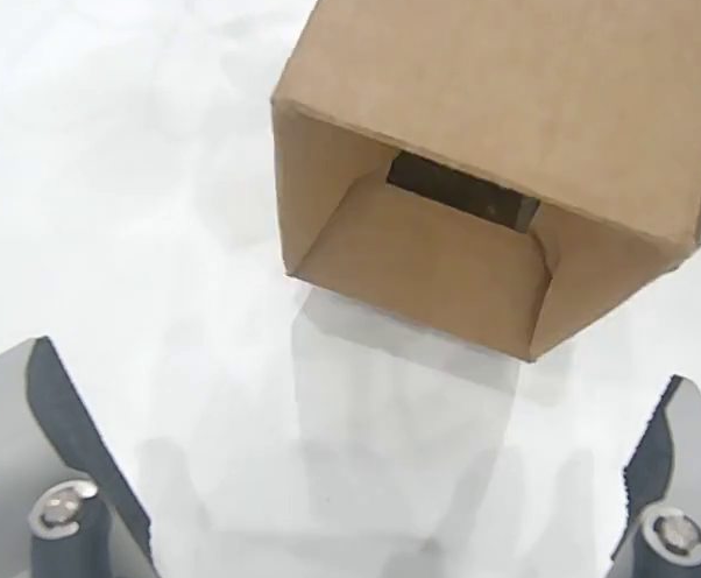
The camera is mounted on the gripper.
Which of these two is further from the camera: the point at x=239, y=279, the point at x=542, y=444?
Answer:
The point at x=239, y=279
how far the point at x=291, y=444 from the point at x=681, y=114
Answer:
Roughly 4.9 inches
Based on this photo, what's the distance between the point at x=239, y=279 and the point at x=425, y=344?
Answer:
Roughly 2.6 inches
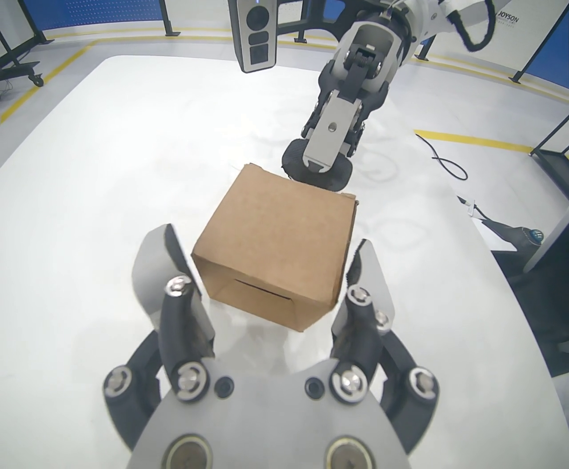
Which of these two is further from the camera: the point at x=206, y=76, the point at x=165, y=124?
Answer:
The point at x=206, y=76
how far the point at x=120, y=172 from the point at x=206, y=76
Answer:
Roughly 11.0 inches
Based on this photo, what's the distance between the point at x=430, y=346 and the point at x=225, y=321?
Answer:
Roughly 6.9 inches
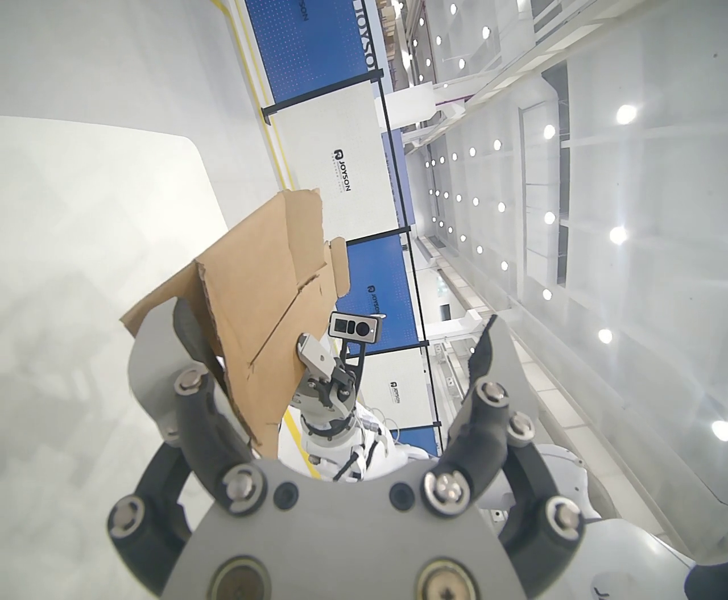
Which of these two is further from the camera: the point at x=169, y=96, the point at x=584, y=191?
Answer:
The point at x=584, y=191
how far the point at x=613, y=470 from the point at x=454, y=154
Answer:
Roughly 261.3 inches
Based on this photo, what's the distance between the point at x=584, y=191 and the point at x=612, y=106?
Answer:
Roughly 42.7 inches
